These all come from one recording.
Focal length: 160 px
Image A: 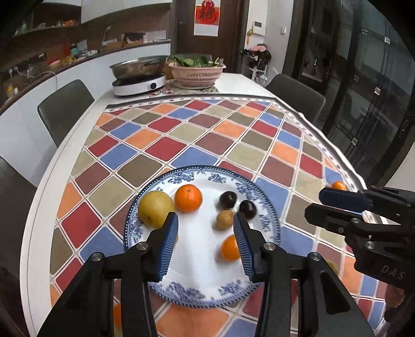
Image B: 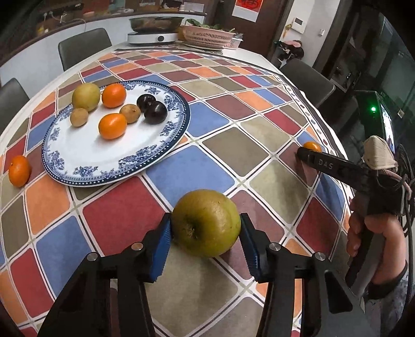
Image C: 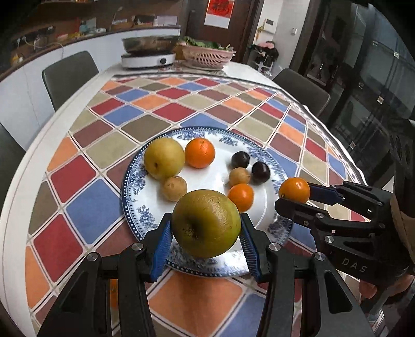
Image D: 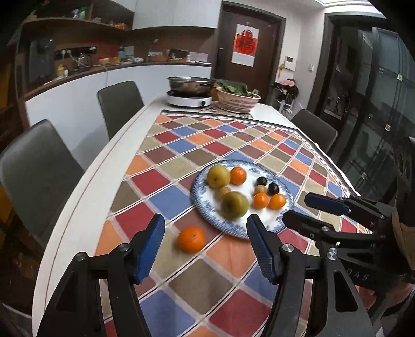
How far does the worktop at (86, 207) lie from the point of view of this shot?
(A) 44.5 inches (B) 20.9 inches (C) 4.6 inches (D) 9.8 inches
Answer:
(D) 9.8 inches
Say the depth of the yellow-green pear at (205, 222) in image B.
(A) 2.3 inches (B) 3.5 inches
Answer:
(B) 3.5 inches
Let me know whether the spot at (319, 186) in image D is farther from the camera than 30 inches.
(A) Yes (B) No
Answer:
(B) No
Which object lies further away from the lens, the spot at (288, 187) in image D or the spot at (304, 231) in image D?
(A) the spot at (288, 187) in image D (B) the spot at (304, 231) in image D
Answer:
(A) the spot at (288, 187) in image D
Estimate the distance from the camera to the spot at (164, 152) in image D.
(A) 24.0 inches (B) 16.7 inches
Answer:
(B) 16.7 inches
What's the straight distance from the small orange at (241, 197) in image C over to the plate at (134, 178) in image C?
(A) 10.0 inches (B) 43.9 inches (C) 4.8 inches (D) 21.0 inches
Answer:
(C) 4.8 inches
